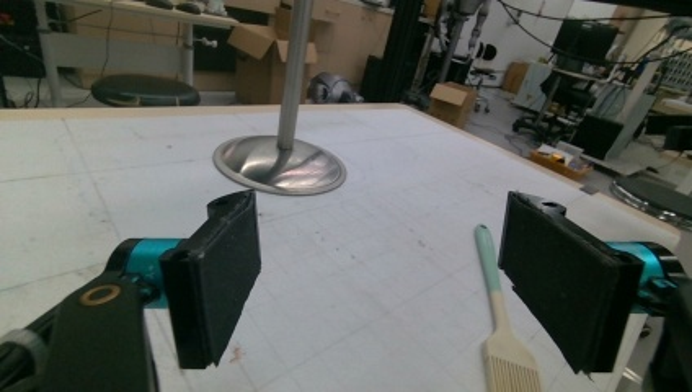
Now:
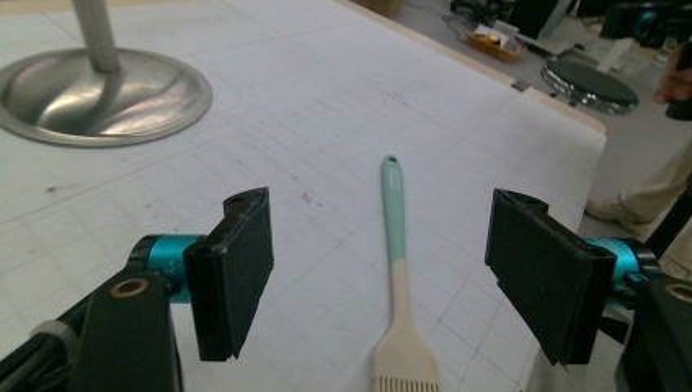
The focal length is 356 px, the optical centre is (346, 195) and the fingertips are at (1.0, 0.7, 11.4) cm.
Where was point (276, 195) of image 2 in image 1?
[399, 238]
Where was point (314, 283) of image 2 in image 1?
[434, 296]
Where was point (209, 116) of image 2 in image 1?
[346, 184]
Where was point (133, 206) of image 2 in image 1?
[308, 231]
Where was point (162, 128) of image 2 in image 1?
[317, 188]
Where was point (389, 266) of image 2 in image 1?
[488, 294]
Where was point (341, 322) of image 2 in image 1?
[457, 322]
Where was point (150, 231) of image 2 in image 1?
[321, 247]
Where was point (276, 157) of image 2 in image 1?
[396, 215]
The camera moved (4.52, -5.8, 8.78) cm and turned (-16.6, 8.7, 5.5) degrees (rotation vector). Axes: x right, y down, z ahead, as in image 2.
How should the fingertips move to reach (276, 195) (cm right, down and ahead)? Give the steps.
Match in image 1: (399, 238)
Lens distortion: small
With the camera's turn undone = (399, 238) rotated by (16.6, -8.7, -5.5) degrees = (343, 131)
Parallax in x = 343 − 276 = 67 px
Pixels from centre = 343 − 346 = -3 px
Depth = (focal length × move right − pixels from centre × move ahead) / parallax = (356 × 4.52 − (-3) × 8.78) / 67 = (1609.12 − (-26.34)) / 67 = 1635.46 / 67 = 24.4 cm
Right of the camera = (x − centre x) × depth / focal length = (276 − 346) × 24.4 / 356 = -4.8 cm
Down from the camera = (y − centre y) × depth / focal length = (195 − 195) × 24.4 / 356 = 0.0 cm
From the fingertips = (right, down, depth) − fingertips = (-4.8, 0.0, 24.4) − (1.0, 0.7, 11.4) = (-5.8, -0.7, 13.0) cm
Between the fingers? no
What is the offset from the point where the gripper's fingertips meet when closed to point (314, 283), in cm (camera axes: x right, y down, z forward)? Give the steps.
Match in image 1: (434, 296)
Lens distortion: small
With the camera's turn undone = (434, 296) rotated by (16.6, -8.7, -5.5) degrees = (380, 183)
Parallax in y = 183 − 283 = -100 px
Pixels from centre = 183 − 195 = -12 px
Depth = (focal length × move down − pixels from centre × move ahead) / parallax = (356 × (-5.8) − (-12) × 8.78) / (-100) = (-2064.8 − (-105.36)) / (-100) = -1959.44 / (-100) = 19.6 cm
Right of the camera = (x − centre x) × depth / focal length = (314 − 346) × 19.6 / 356 = -1.8 cm
Down from the camera = (y − centre y) × depth / focal length = (283 − 195) × 19.6 / 356 = 4.8 cm
From the fingertips = (right, down, depth) − fingertips = (-1.8, 4.8, 19.6) − (1.0, 0.7, 11.4) = (-2.8, 4.1, 8.2) cm
Between the fingers? no
